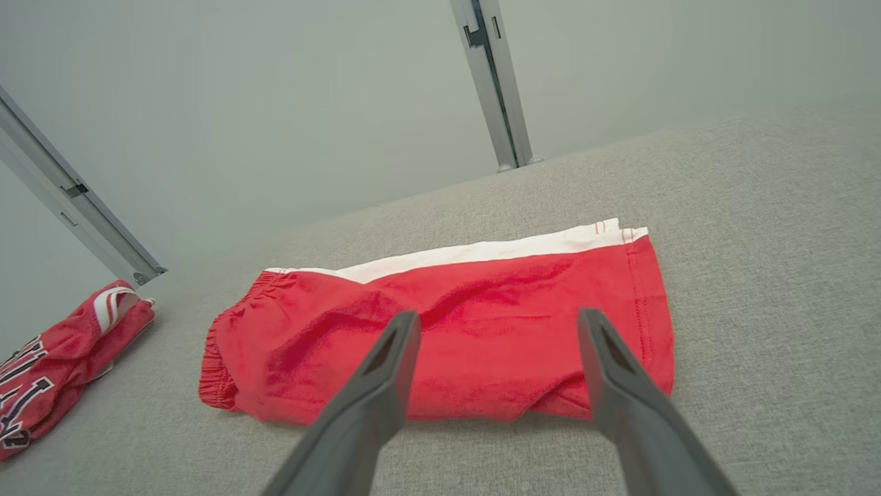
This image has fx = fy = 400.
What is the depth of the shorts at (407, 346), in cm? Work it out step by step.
True size ≈ 31.8 cm
Edges: (200, 377), (669, 309)
Size in the image = √((669 - 200)² + (377 - 309)²) = 474 px
Depth = focal length · true size / size in the image = 400 · 31.8 / 474 = 26.8 cm
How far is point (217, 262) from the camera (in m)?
0.545
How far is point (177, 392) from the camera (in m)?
0.329
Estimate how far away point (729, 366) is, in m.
0.206
